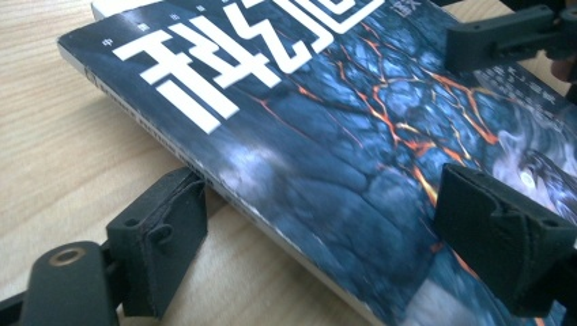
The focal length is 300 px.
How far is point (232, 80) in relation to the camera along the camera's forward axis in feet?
0.306

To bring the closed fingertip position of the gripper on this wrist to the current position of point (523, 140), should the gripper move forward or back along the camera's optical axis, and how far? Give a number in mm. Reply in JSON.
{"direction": "forward", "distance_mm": 26}

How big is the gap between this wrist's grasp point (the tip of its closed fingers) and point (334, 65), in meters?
0.047

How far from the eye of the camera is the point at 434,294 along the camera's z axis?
0.081m

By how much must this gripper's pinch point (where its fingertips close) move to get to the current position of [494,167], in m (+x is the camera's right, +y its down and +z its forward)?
(0.073, -0.005, 0.005)

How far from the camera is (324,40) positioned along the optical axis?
12.5cm

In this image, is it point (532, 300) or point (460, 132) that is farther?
point (460, 132)

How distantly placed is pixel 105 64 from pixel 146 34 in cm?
1.7

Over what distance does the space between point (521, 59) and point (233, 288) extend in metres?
0.168

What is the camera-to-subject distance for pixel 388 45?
14.4 centimetres

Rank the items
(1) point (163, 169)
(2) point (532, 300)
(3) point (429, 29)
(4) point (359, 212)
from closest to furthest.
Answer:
(2) point (532, 300)
(4) point (359, 212)
(1) point (163, 169)
(3) point (429, 29)

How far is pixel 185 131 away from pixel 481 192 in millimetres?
78

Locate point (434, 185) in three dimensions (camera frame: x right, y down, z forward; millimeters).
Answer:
(49, 8, 100)

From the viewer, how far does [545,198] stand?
0.119 meters

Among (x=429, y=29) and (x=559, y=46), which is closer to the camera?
(x=559, y=46)

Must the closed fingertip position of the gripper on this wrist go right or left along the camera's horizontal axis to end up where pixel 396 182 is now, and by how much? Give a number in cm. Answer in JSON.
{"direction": "right", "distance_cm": 2.5}

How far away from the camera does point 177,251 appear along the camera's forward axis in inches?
2.82

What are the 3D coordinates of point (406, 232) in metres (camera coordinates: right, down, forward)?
(0.035, 0.021, 0.087)

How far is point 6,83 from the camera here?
10.4 cm

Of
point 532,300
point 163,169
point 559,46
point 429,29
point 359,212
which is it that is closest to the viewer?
point 532,300

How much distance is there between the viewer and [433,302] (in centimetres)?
7.9

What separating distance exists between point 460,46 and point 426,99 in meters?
0.040

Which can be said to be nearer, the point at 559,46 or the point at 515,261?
the point at 515,261

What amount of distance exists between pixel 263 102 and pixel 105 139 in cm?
6.0

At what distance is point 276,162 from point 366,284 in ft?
0.132

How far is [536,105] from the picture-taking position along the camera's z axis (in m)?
0.166

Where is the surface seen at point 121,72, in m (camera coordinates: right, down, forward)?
(-0.047, -0.025, 0.082)
